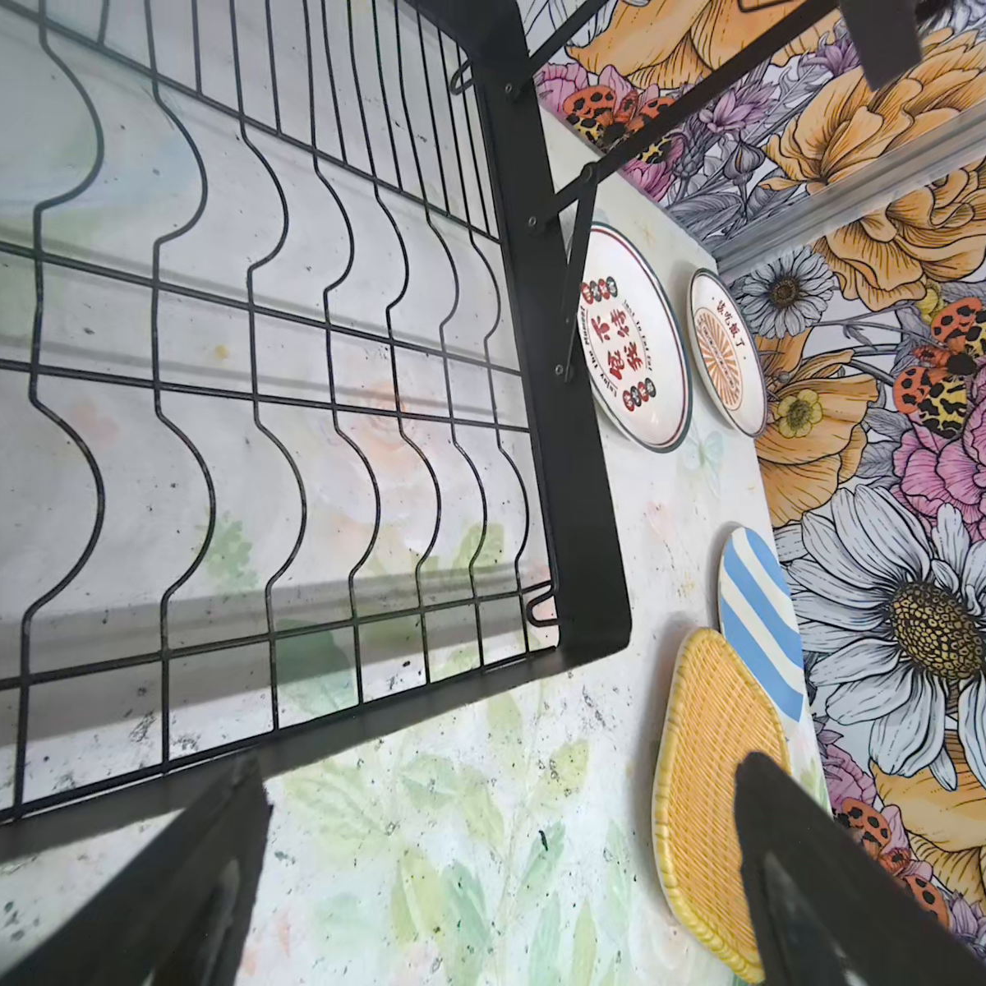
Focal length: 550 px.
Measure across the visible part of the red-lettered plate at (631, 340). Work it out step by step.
Physical span ≈ 19.5 cm
Opposite edges: (606, 225), (655, 450)
Apparent span = √((655 − 606)² + (450 − 225)²) = 230 px
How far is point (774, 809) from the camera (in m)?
0.09
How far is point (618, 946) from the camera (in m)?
0.33
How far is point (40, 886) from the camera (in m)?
0.17
